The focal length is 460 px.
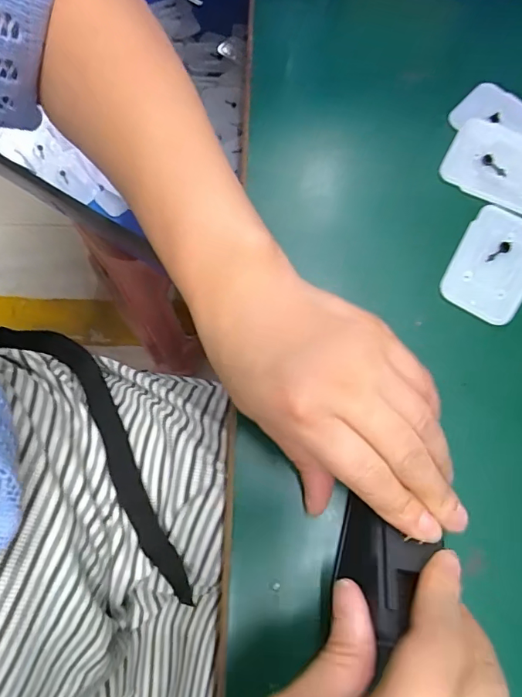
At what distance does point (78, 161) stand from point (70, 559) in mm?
501

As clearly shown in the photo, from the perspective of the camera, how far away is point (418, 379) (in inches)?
7.74

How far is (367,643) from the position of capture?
16.8 cm

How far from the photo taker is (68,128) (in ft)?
0.812

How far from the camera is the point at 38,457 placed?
29.1 centimetres

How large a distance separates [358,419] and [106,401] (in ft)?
0.773

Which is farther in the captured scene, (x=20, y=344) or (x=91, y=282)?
(x=91, y=282)

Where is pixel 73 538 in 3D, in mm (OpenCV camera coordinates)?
(-116, 118, 284)

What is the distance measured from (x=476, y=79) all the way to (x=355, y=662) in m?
0.343

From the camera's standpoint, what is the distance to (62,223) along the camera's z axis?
1134 millimetres

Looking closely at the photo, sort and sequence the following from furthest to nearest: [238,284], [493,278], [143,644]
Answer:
[143,644] > [493,278] > [238,284]

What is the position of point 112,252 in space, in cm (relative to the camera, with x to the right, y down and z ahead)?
(-19.7, -12.7, 62.2)

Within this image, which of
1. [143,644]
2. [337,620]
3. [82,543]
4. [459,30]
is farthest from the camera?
[143,644]

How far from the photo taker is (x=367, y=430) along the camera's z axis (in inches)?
7.06

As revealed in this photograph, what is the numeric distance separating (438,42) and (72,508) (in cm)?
42.4

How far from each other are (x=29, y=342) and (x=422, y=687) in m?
0.326

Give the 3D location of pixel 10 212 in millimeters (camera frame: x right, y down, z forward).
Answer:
(-590, -318, 1113)

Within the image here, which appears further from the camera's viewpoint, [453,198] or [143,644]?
[143,644]

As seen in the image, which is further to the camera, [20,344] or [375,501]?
[20,344]

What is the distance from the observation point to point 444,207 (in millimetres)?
276

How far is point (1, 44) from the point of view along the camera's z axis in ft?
0.675

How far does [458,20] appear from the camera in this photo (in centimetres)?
34.2

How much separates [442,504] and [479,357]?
0.091 metres
